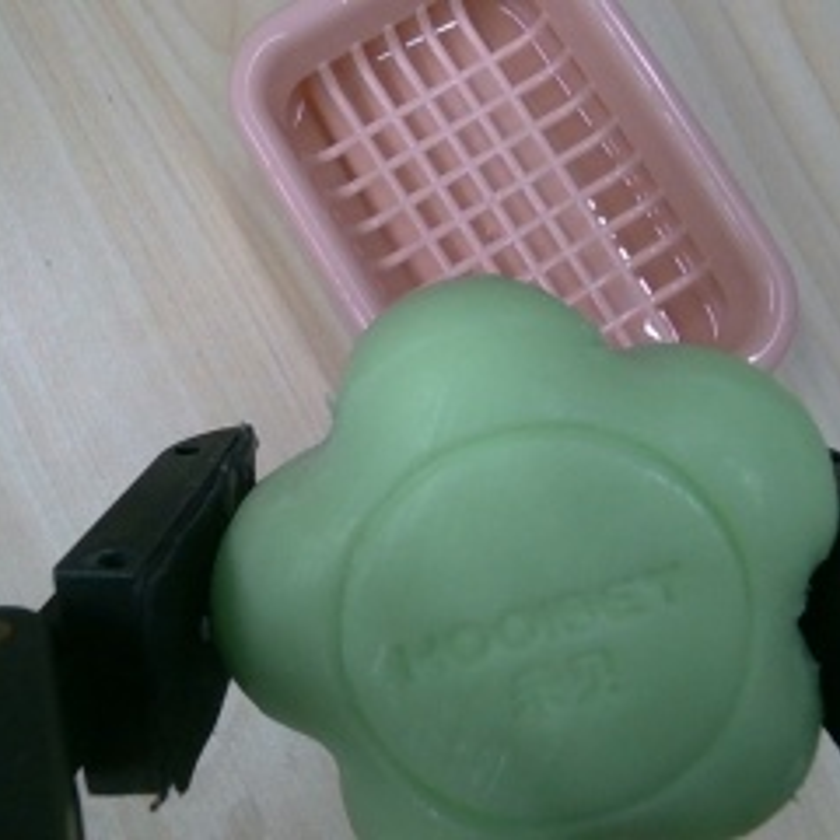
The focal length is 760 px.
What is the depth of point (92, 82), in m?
0.20
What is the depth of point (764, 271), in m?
0.16
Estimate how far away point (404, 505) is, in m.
0.07
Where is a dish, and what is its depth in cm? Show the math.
Position in the image: (523, 159)
Edges: (251, 144), (733, 186)
Span in pixels = sqrt((733 - 251)^2 + (186 - 144)^2) = 484 px
True span: about 10.4 cm
Distance from the camera = focal length * true span / span in pixels = 760 * 10.4 / 484 = 16.3 cm
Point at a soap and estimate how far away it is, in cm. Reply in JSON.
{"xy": [530, 582], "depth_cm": 6.5}
